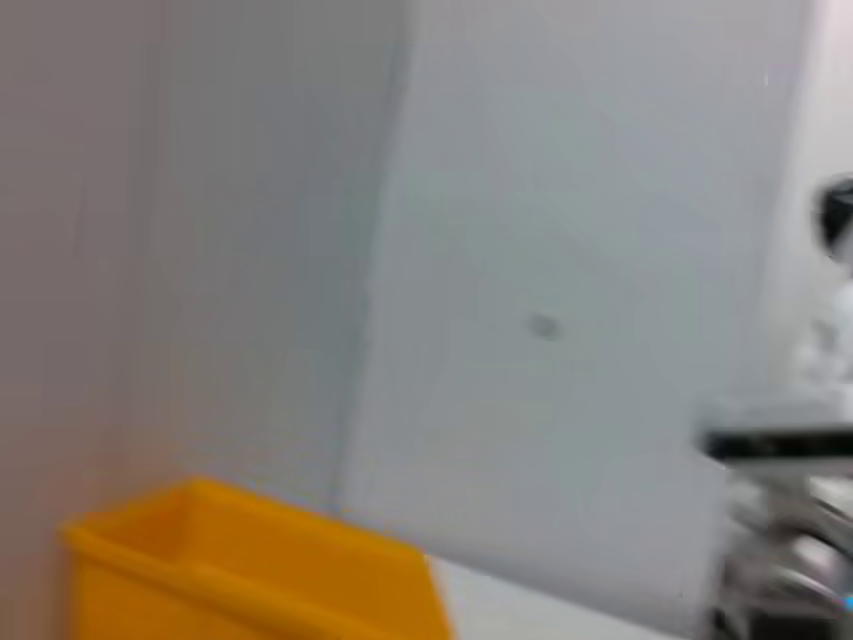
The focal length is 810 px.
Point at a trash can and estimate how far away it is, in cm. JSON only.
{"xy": [200, 560], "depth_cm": 60.2}
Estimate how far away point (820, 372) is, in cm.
196.5
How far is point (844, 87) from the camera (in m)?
2.263
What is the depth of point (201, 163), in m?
0.563
